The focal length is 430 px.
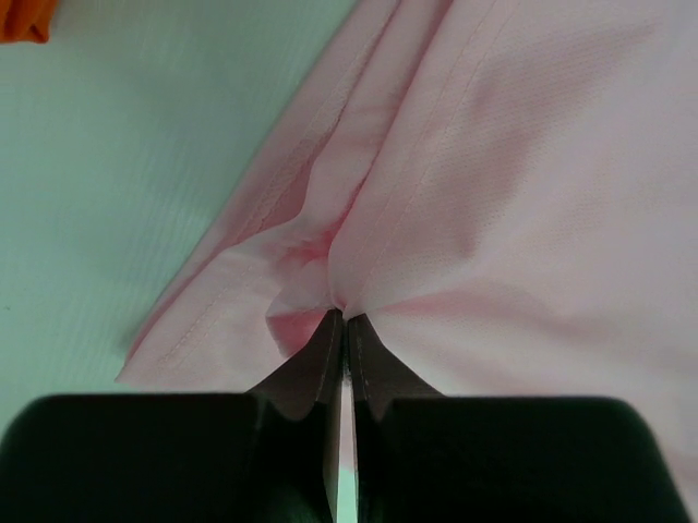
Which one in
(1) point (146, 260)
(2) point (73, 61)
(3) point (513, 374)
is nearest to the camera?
(2) point (73, 61)

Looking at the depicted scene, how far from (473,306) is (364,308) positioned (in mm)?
47

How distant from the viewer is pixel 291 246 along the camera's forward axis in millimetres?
158

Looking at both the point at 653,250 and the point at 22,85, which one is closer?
the point at 22,85

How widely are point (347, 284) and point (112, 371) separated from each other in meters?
0.12

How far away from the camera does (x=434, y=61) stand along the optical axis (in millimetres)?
132

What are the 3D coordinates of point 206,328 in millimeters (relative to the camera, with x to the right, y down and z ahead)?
(-59, 25, 174)

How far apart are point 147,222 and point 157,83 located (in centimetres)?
4.9

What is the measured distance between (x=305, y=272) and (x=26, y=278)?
0.11 m

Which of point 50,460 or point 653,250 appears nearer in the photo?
point 50,460

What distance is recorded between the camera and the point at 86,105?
0.448 ft

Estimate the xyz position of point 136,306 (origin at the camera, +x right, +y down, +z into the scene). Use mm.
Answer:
(-88, 16, 174)

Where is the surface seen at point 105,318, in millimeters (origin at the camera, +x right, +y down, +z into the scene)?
(-101, 21, 175)

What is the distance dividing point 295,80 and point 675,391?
0.23 metres

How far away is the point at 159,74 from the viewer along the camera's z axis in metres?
0.13

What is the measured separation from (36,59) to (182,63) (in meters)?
0.04

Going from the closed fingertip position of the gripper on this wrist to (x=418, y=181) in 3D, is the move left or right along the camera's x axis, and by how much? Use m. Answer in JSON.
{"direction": "right", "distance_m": 0.024}

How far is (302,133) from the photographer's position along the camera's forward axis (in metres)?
0.15

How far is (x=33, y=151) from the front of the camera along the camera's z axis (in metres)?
0.14

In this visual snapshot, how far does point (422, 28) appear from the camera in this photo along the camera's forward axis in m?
0.13

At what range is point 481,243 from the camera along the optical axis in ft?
0.49

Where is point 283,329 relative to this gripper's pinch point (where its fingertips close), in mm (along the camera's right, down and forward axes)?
(-26, 8, 23)

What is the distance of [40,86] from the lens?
0.437 feet

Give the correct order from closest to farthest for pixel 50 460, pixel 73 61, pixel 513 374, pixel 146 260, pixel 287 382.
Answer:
pixel 50 460 → pixel 287 382 → pixel 73 61 → pixel 146 260 → pixel 513 374

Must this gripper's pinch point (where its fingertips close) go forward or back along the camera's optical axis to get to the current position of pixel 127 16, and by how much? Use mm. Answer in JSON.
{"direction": "back", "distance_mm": 23}

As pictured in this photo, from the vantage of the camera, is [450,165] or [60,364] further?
[60,364]

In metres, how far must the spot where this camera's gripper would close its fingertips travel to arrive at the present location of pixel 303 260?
0.03
